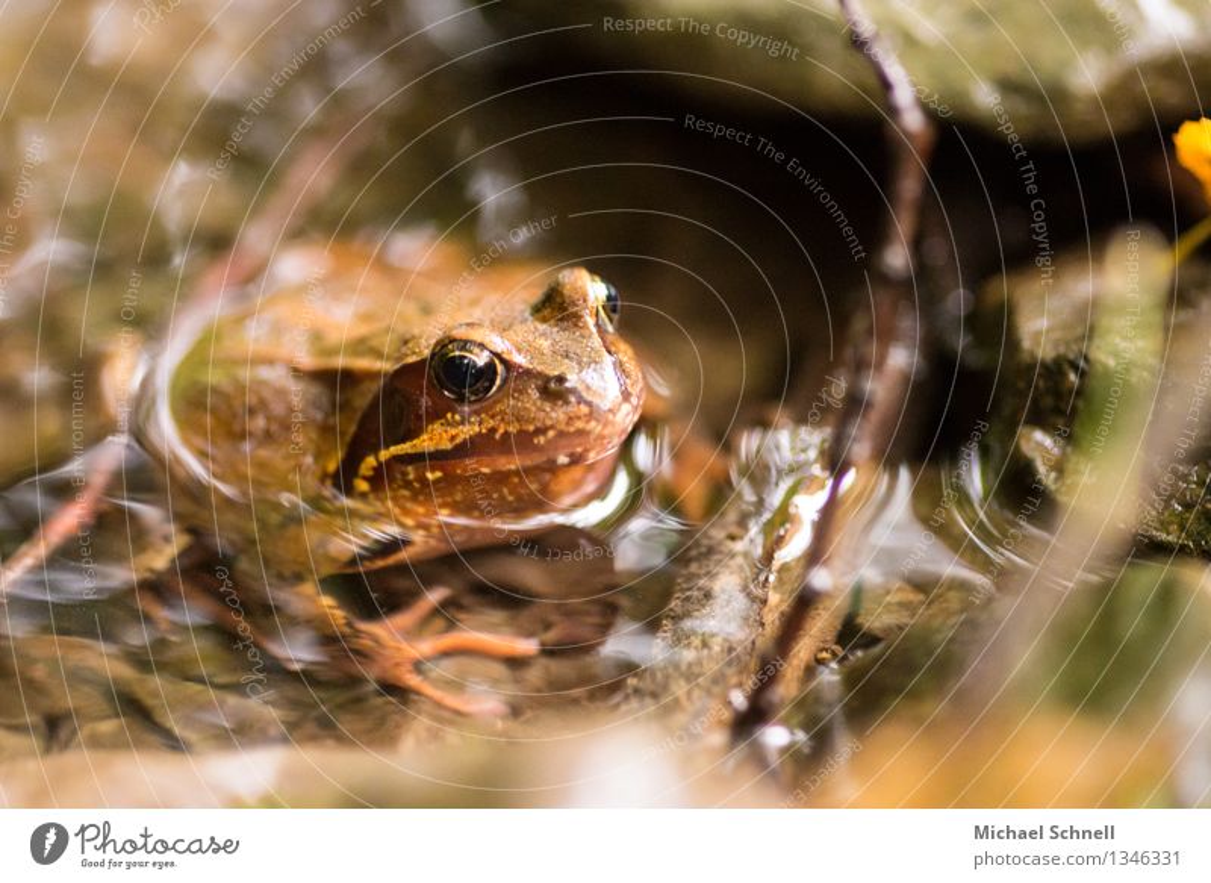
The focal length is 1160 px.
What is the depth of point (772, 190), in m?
0.10
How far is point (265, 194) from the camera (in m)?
0.10
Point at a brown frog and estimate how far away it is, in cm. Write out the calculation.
Pixel: (389, 433)
Endpoints: (176, 515), (625, 343)
Size in pixels = √((625 - 176)² + (515 - 343)²) = 481 px
Physical size ≈ 3.9 cm
Depth = focal length × physical size / size in pixels = 1160 × 3.9 / 481 = 9.4 cm
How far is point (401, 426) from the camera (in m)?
0.09
